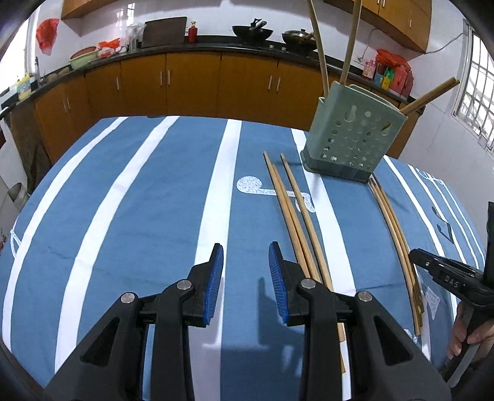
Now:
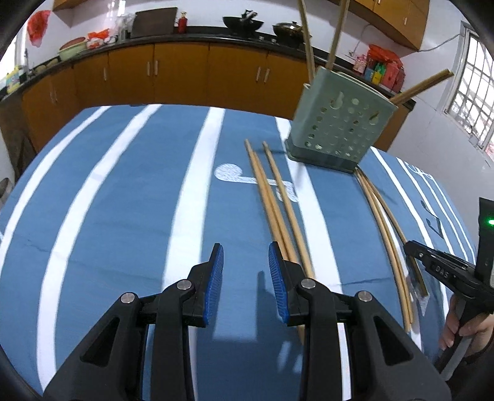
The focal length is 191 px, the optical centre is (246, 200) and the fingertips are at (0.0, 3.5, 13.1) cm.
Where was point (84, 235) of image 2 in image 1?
[108, 245]
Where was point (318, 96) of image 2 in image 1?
[333, 110]
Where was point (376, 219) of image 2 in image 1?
[388, 227]
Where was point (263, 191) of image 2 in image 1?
[282, 203]
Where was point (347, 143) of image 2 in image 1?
[361, 154]
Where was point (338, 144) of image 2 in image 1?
[353, 155]
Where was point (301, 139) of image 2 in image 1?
[317, 151]
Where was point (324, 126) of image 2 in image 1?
[339, 138]
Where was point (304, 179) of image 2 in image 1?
[320, 189]
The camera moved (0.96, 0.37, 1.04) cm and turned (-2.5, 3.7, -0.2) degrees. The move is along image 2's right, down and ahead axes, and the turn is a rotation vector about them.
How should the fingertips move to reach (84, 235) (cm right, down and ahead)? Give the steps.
In image 1: (108, 245)
Lens distortion: too large to triangulate
Depth ≈ 13.5 cm
Right of the camera ≈ -16.0 cm
Down from the camera ≈ 3.5 cm
Offset = (right, down, depth) - fingertips = (-16.0, 3.5, 13.5) - (0.0, 3.5, 13.1) = (-16.0, 0.0, 0.4) cm
If I closed now, would that point be between the fingertips? no
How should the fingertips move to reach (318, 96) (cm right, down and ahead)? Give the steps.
In image 1: (333, 110)
Lens distortion: too large to triangulate
Depth ≈ 19.8 cm
Right of the camera ≈ 8.9 cm
Down from the camera ≈ -12.7 cm
Offset = (right, down, depth) - fingertips = (8.9, -12.7, 19.8) - (0.0, 3.5, 13.1) = (8.9, -16.2, 6.7) cm
If I closed now, would that point be between the fingertips? no
